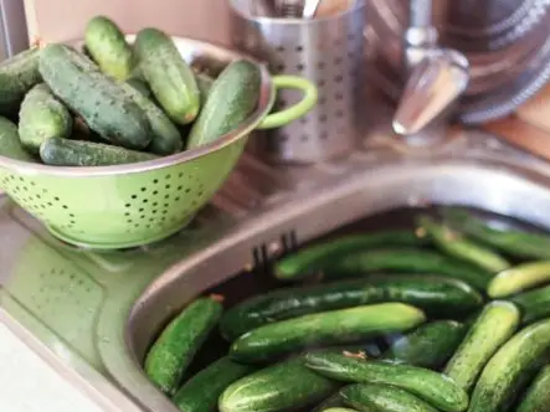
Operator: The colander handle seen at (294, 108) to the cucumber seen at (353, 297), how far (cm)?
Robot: ~13.3 centimeters
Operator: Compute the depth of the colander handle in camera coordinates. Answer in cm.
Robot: ~106.0 centimeters
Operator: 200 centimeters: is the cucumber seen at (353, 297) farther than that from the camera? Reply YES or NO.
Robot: NO
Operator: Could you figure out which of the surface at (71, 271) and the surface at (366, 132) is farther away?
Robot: The surface at (366, 132)
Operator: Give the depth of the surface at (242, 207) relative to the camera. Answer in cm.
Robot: ~113.0 centimeters
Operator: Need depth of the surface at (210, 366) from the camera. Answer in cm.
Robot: ~100.7 centimeters
